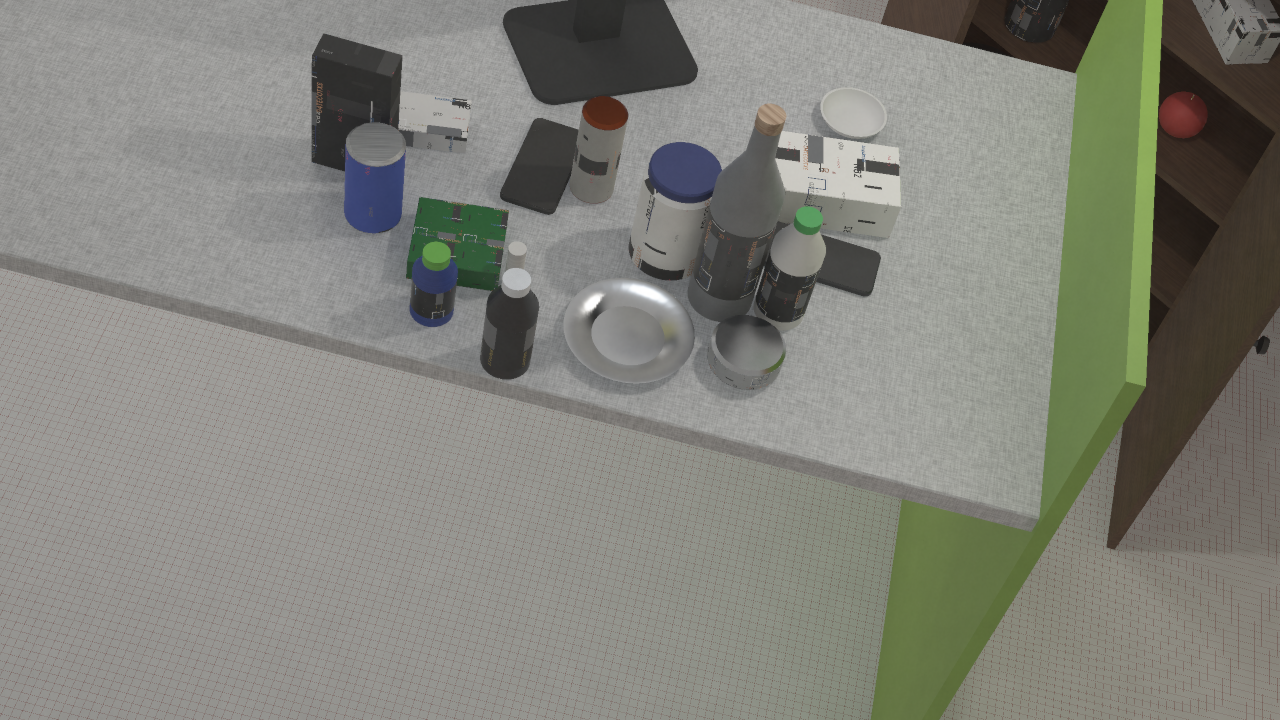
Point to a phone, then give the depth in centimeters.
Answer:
(541, 167), 220.4 centimeters

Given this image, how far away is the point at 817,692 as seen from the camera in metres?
2.802

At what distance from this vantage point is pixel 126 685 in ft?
8.685

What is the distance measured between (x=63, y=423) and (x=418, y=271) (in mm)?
1133

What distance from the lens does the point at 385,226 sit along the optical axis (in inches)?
82.96

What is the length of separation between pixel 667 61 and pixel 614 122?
0.281m

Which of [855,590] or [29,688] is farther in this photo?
[855,590]

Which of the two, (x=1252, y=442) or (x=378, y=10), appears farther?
(x=1252, y=442)

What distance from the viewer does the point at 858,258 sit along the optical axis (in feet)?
7.187

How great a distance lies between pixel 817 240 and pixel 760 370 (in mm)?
156

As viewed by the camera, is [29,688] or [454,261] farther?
[29,688]

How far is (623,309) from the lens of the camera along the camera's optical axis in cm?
209.8

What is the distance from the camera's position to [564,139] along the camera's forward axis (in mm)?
2237

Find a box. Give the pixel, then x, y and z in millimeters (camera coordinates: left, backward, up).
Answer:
[840, 182], at (-238, -2191, 211)

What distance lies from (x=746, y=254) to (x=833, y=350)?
0.575 feet

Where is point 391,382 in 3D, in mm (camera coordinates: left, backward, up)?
(407, -3029, -37)

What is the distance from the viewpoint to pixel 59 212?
6.788 ft

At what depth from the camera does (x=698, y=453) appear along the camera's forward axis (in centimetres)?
303.3

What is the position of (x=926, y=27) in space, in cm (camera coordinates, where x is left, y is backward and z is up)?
(-46.5, -299.5, 53.9)
